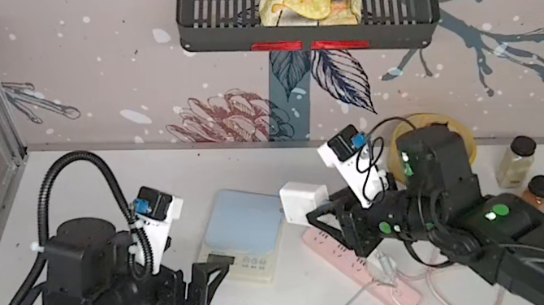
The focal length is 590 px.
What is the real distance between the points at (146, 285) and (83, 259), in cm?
11.6
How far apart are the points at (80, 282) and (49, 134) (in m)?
0.779
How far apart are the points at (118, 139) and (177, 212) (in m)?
0.651
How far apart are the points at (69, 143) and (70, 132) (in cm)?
3.3
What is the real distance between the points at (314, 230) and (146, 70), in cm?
45.4
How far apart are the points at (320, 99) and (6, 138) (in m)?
0.656
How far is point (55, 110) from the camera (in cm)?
121.4
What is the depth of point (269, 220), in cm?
108.2
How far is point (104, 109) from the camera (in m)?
1.223
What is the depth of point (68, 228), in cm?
58.8
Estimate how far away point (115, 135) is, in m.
1.262
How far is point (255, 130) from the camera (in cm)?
125.5
